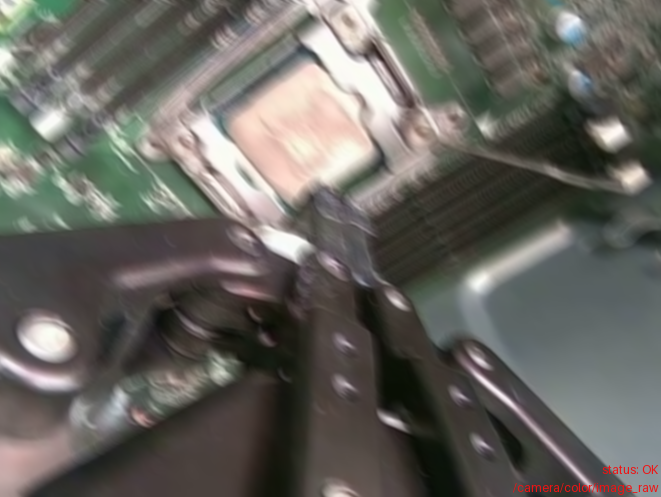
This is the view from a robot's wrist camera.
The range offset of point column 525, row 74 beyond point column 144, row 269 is 12 cm.
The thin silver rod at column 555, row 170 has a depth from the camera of 22 cm.
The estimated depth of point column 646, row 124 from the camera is 22 cm.
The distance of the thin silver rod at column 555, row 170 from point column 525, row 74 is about 4 cm.
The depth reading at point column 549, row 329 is 21 cm.
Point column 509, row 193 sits 23 cm from the camera.
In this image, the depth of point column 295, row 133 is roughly 20 cm.
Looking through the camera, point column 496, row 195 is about 23 cm away.
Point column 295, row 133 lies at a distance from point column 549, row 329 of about 11 cm.
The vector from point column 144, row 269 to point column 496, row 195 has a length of 17 cm.
